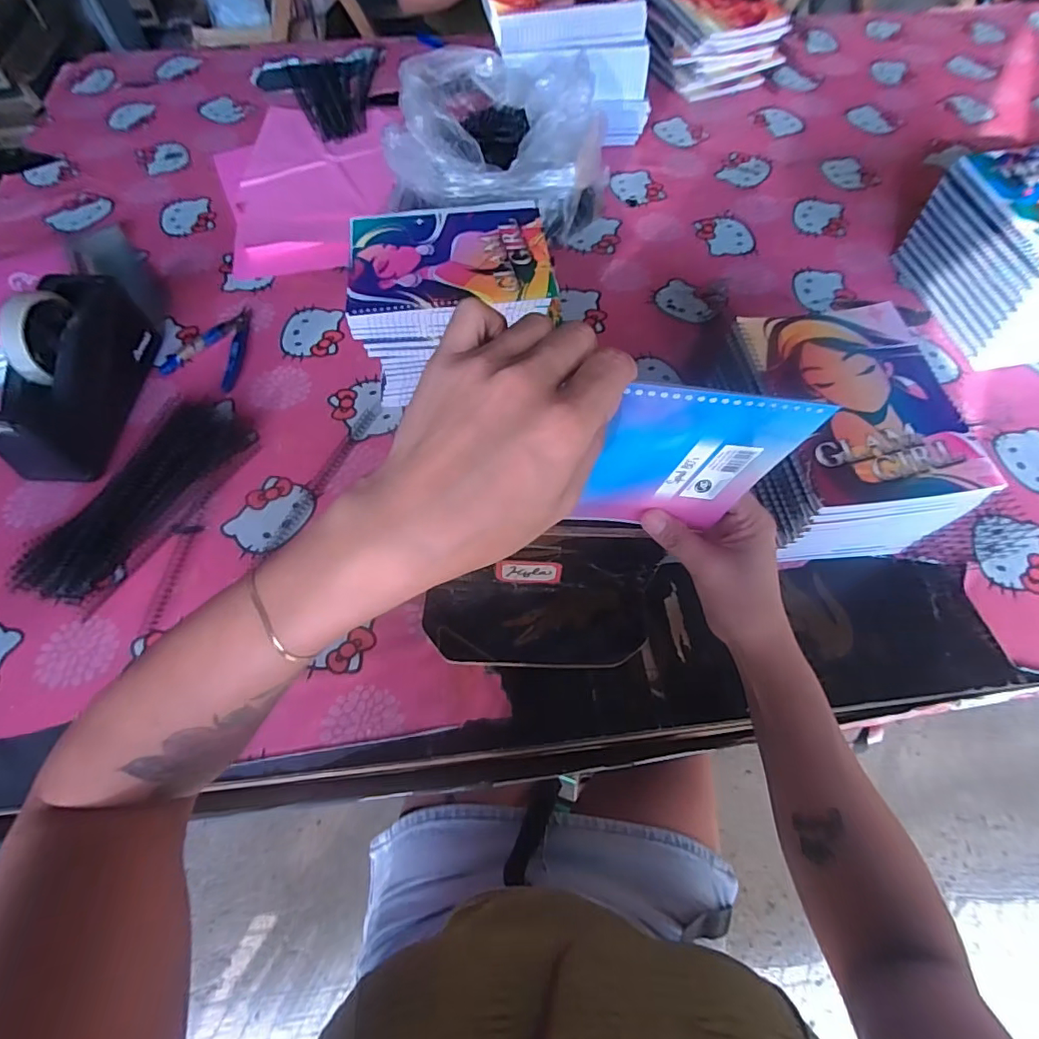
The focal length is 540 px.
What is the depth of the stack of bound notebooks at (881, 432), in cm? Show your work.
Opposite edges: (835, 311), (895, 555)
Actual size ≈ 23.1 cm
Apparent size = sqrt((895 - 835)^2 + (555 - 311)^2) = 251 px
Depth = focal length * actual size / apparent size = 540 * 23.1 / 251 = 49.7 cm
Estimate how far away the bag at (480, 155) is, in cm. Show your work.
Opposite edges: (383, 143), (603, 143)
Actual size ≈ 28.7 cm
Apparent size = 603 - 383 = 220 px
Depth = focal length * actual size / apparent size = 540 * 28.7 / 220 = 70.4 cm
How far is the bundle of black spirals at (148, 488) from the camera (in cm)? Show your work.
Opposite edges: (41, 599), (236, 410)
Actual size ≈ 26.2 cm
Apparent size = sqrt((236 - 41)^2 + (599 - 410)^2) = 272 px
Depth = focal length * actual size / apparent size = 540 * 26.2 / 272 = 52.0 cm
